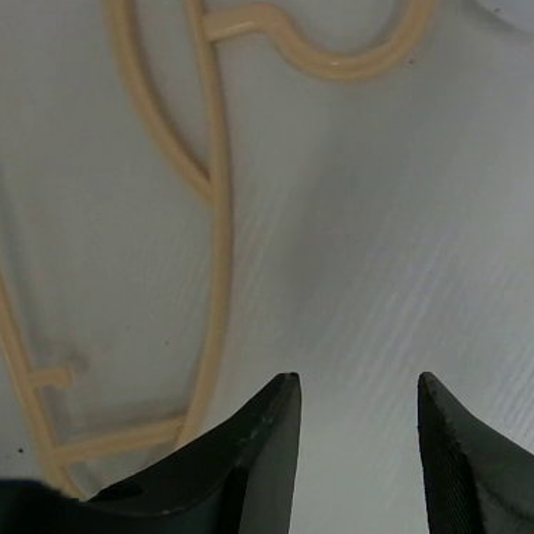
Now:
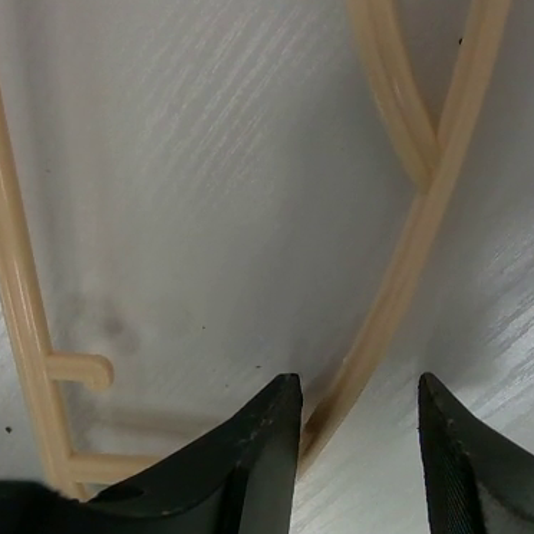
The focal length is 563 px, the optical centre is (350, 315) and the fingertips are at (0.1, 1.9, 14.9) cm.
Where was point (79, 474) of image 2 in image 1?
[61, 458]
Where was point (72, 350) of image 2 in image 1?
[44, 366]
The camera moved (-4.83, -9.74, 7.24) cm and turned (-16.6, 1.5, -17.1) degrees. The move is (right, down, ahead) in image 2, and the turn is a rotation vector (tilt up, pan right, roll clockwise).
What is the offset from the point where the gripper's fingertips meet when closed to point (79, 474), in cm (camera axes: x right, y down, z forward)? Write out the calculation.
Match in image 1: (61, 458)
Lens distortion: small
Without the rotation = (61, 458) rotated by (16.6, -1.5, 17.1) degrees = (40, 202)
Disparity in y = 202 - 474 = -272 px
Pixels from centre = 202 - 315 = -113 px
Depth = (focal length * move down - pixels from centre * move ahead) / disparity = (563 * (-9.74) - (-113) * 7.24) / (-272) = (-5483.62 - (-818.12)) / (-272) = -4665.5 / (-272) = 17.2 cm
Right of the camera = (x - centre x) * depth / focal length = (79 - 350) * 17.2 / 563 = -8.3 cm
Down from the camera = (y - centre y) * depth / focal length = (474 - 315) * 17.2 / 563 = 4.9 cm
From the fingertips = (right, down, depth) - fingertips = (-8.3, 4.9, 17.2) - (0.1, 1.9, 14.9) = (-8.4, 3.0, 2.3) cm
Between the fingers? no
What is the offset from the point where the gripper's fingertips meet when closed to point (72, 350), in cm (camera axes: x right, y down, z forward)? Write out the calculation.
Match in image 1: (44, 366)
Lens distortion: small
Without the rotation = (44, 366) rotated by (16.6, -1.5, 17.1) degrees = (35, 102)
Disparity in y = 102 - 350 = -248 px
Pixels from centre = 102 - 315 = -213 px
Depth = (focal length * move down - pixels from centre * move ahead) / disparity = (563 * (-9.74) - (-213) * 7.24) / (-248) = (-5483.62 - (-1542.12)) / (-248) = -3941.5 / (-248) = 15.9 cm
Right of the camera = (x - centre x) * depth / focal length = (72 - 350) * 15.9 / 563 = -7.9 cm
Down from the camera = (y - centre y) * depth / focal length = (350 - 315) * 15.9 / 563 = 1.0 cm
From the fingertips = (right, down, depth) - fingertips = (-7.9, 1.0, 15.9) - (0.1, 1.9, 14.9) = (-8.0, -0.9, 1.0) cm
Between the fingers? no
